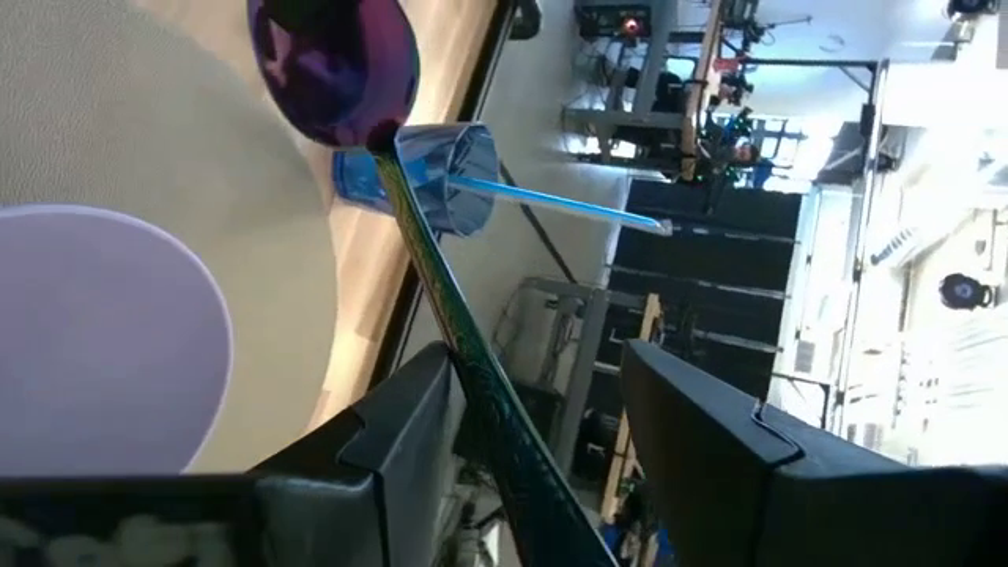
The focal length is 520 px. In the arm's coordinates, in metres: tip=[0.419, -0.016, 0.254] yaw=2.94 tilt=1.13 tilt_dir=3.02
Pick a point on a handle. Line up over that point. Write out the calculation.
Handle: pixel (474, 378)
Going straight down, the gripper lands at: (24, 257)
Offset right in the picture ≈ -0.017 m, after correcting for the viewing angle (in raw pixels, the point is right of the landing spot)
Offset up in the picture ≈ 0.004 m
Picture right, in the arm's axes = (cos(yaw), sin(yaw)) = (cos(2.94), sin(2.94)) = (-0.980, 0.200)
Picture up, in the arm's axes = (-sin(yaw), cos(yaw)) = (-0.200, -0.980)
Move = offset right × picture right + offset up × picture up = -0.017 × (-0.980, 0.200) + 0.004 × (-0.200, -0.980) = (0.016, -0.007) m
Target = tip + move = (0.419, -0.016) + (0.016, -0.007) = (0.435, -0.023) m
Distance to move = √(0.016² + (-0.007)²) = 0.017 m
Lined up to begin with (within 0.02 m)? 0.017 < 0.02, so yes
